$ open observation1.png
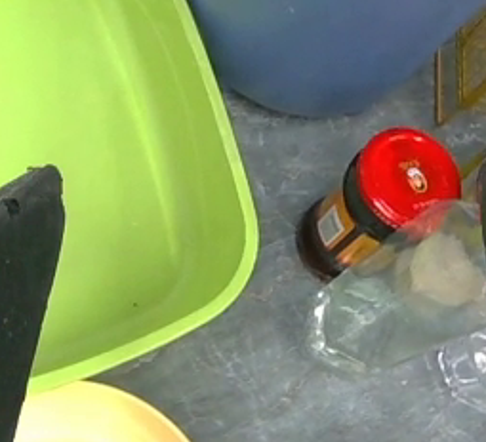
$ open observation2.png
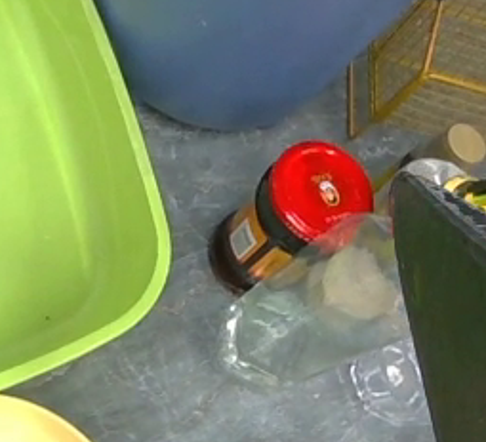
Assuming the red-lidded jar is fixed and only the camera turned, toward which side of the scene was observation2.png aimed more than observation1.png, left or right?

right

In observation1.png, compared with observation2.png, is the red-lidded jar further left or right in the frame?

right

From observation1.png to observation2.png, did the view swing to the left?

no

